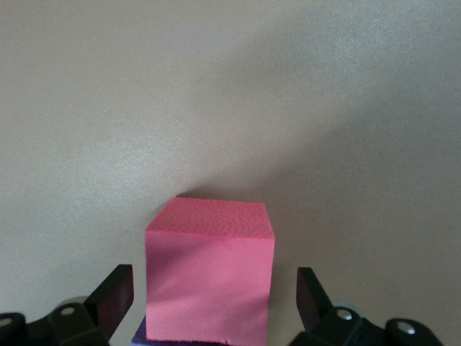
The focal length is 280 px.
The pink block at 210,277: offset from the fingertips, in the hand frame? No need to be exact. 0.00 m left, 0.02 m up and 0.03 m back
